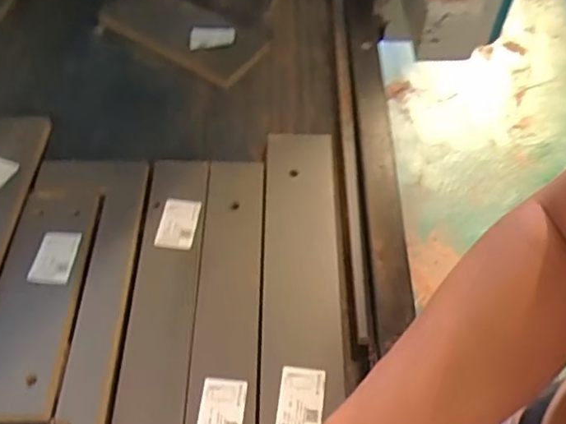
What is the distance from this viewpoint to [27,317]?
0.577 meters

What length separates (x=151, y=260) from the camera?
63.6cm

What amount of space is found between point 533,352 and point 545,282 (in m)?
0.043

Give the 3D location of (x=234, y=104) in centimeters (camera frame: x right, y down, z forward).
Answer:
(-6.5, -14.5, 80.3)

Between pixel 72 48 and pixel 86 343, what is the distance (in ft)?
1.441

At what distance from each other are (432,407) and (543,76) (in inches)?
80.75

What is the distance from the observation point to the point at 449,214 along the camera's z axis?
1.735 metres

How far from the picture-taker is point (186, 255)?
2.073 feet

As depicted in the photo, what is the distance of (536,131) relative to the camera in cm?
195.3

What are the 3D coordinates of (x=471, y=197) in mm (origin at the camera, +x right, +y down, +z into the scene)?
(576, -44, 1808)

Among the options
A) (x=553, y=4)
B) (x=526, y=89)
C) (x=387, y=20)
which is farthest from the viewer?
(x=553, y=4)

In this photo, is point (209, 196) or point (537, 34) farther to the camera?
point (537, 34)

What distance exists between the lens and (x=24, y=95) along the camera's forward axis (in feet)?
2.567

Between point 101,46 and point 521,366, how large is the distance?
0.699 metres

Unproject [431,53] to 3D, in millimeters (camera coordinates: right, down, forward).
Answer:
(234, -250, 934)

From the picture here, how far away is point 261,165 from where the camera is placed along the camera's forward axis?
70.6 centimetres

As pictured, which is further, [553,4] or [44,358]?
[553,4]

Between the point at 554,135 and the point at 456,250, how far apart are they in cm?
61.7

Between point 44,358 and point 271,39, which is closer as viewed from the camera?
point 44,358

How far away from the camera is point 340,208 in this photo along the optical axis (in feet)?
2.279

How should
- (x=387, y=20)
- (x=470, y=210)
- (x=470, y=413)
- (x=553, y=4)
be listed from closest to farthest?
(x=470, y=413), (x=387, y=20), (x=470, y=210), (x=553, y=4)

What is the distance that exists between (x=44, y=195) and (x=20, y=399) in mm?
237

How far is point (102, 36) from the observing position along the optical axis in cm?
83.7
